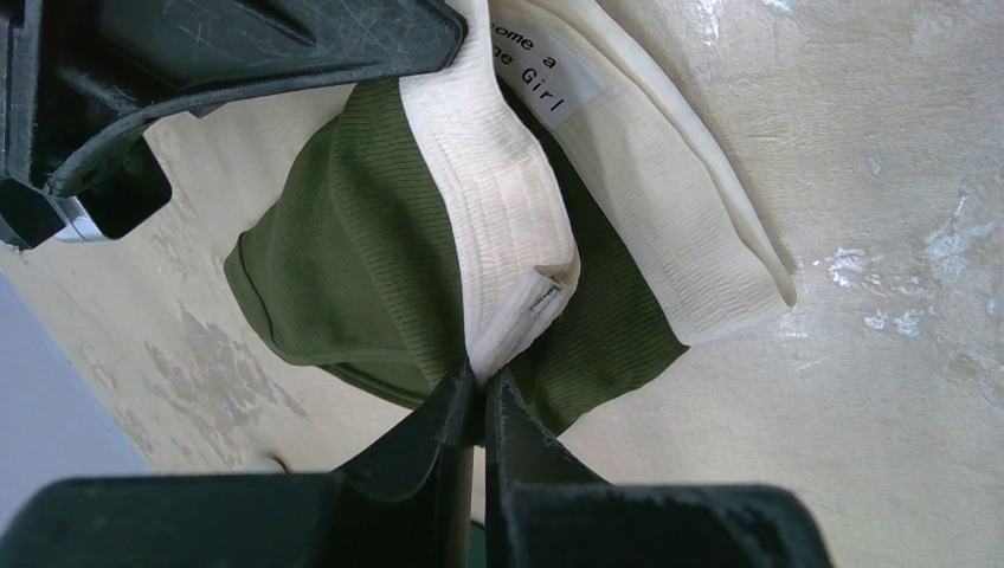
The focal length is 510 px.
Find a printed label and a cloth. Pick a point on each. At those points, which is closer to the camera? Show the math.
Printed label: at (538, 68), depth ≈ 15.3 cm
Cloth: at (343, 266), depth ≈ 22.8 cm
Comparison: 15.3 < 22.8
Closer to the camera: printed label
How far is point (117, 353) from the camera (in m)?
0.438
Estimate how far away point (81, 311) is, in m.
0.433
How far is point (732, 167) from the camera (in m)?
0.157
